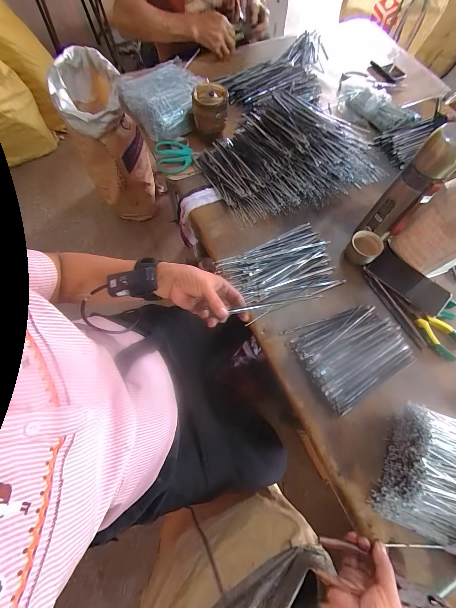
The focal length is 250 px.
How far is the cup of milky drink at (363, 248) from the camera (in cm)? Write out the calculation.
Endpoints: (373, 233), (354, 264)
True size ~ 7.9 cm
Size in pixels = sqrt((373 - 354)**2 + (264 - 233)**2) = 36 px
Depth = focal length * true size / size in pixels = 250 * 7.9 / 36 = 54.9 cm
